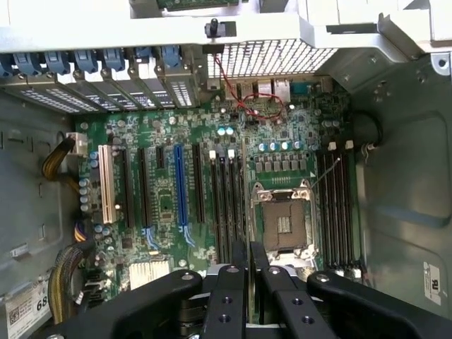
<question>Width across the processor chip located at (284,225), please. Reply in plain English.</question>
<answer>That'd be about 0.048 metres.</answer>
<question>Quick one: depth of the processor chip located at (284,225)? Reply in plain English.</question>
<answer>0.328 metres or so.</answer>
